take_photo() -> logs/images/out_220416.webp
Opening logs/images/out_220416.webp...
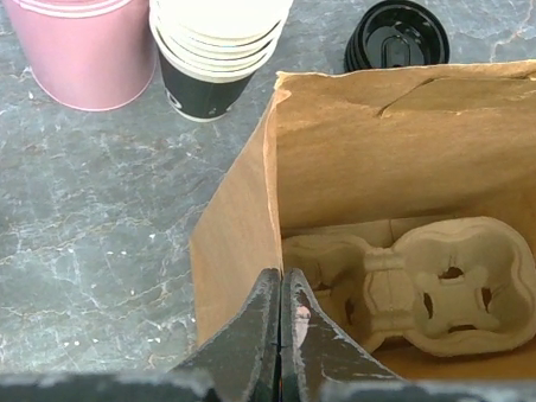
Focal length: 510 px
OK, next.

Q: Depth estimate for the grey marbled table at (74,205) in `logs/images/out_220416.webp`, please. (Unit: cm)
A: 42.2 centimetres.
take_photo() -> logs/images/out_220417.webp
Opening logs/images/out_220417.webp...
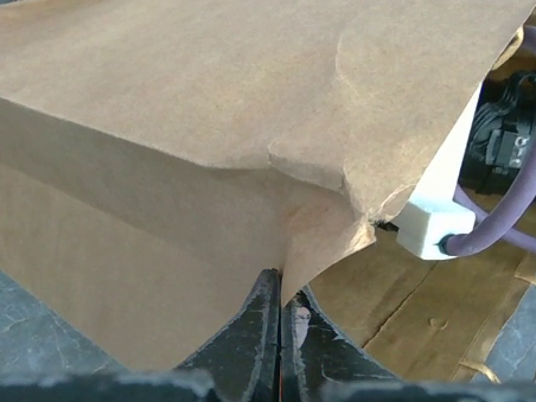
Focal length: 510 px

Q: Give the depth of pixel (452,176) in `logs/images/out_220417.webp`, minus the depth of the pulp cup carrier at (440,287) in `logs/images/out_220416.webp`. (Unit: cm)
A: -19.2 centimetres.
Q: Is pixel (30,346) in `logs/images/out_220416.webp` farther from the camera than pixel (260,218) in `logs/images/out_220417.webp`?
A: Yes.
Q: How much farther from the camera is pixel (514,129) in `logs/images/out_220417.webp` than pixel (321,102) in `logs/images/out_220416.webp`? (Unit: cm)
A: 4.7 centimetres.
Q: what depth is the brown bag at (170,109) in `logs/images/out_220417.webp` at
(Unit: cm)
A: 15.7 centimetres.
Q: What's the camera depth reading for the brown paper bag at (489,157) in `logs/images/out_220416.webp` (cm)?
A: 28.1 centimetres.
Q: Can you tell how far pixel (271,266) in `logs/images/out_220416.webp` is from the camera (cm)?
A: 14.9 centimetres.
